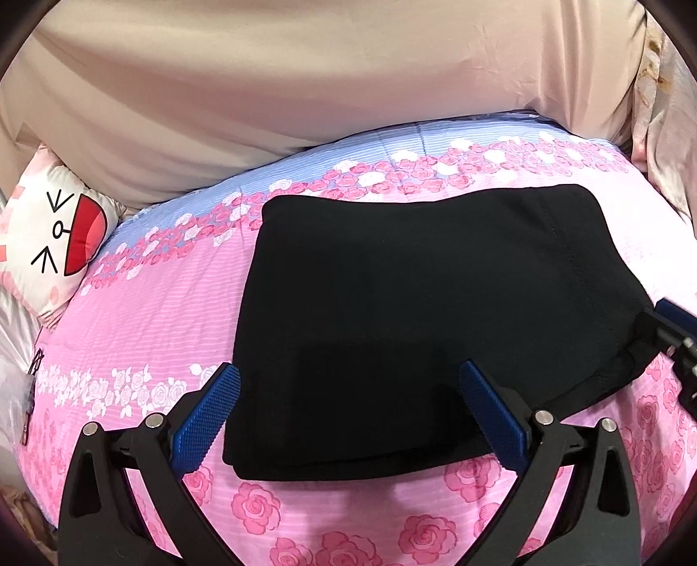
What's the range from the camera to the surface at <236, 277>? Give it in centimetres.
26.7 centimeters
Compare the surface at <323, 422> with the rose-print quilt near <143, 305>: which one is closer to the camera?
the surface at <323, 422>
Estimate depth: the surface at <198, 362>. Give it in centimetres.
20.5 centimeters
